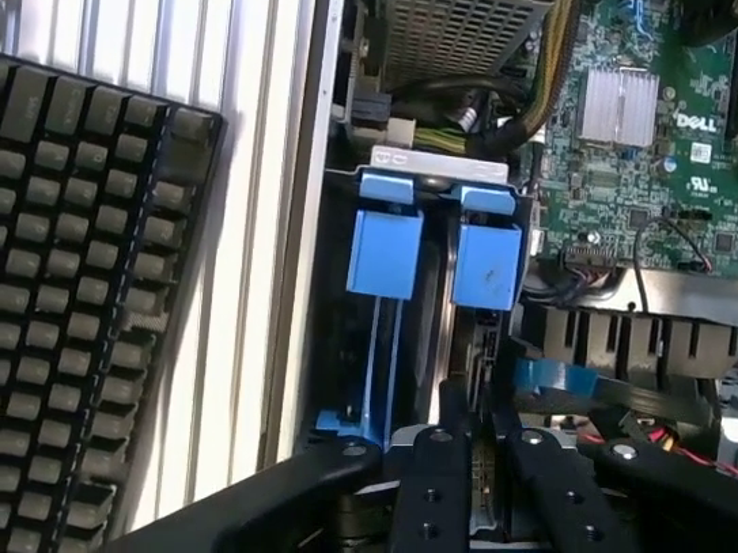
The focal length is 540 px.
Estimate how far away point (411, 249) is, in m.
0.171
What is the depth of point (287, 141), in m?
0.322
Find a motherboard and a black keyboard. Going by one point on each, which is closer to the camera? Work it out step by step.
Motherboard: at (714, 146), depth ≈ 33.0 cm
Black keyboard: at (106, 165), depth ≈ 27.9 cm
Compare the depths: 27.9 < 33.0
Closer: black keyboard
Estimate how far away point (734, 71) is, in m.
0.329
